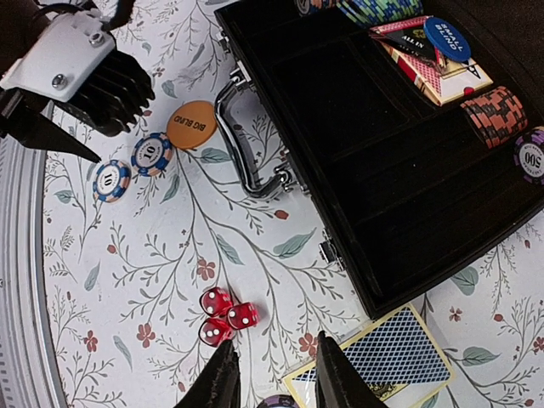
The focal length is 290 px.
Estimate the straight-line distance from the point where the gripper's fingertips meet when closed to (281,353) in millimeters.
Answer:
94

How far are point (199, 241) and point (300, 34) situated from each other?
0.202 m

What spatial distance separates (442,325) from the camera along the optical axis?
0.524 ft

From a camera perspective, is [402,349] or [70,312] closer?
[402,349]

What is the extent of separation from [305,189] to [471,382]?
0.595ft

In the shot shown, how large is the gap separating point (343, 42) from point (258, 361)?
10.03 inches

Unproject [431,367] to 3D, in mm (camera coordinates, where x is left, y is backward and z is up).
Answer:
(-95, -136, -99)

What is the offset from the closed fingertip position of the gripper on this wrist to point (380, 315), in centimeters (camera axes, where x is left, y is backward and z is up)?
(-5.7, -4.9, -1.0)

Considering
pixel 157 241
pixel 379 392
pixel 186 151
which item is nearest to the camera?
pixel 379 392

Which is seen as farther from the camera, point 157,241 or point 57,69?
point 157,241

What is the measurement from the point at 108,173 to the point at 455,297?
298 mm

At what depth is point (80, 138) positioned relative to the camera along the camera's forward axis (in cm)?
26.9

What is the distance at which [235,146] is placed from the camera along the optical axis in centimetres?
21.5

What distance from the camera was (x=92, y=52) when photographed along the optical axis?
97 mm

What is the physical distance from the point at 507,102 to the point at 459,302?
0.483ft

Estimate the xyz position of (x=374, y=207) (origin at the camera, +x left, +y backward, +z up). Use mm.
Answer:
(-66, -182, -4)

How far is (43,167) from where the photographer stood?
27.0 centimetres

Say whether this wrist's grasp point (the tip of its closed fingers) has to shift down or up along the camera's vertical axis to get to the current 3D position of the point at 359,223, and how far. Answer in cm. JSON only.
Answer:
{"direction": "up", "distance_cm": 3.9}

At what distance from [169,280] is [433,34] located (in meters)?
0.284

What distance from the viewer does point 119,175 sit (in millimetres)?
232

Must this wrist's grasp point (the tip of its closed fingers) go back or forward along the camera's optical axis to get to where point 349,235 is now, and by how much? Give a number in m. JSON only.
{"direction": "forward", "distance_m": 0.058}

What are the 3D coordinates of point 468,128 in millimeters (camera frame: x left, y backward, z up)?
(-153, -187, 57)

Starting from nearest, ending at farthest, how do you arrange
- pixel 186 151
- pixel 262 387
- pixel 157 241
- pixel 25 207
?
pixel 262 387, pixel 157 241, pixel 186 151, pixel 25 207

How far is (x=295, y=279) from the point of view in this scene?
0.617ft

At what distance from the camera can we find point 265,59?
0.228 meters

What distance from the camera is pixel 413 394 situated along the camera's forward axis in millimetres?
133
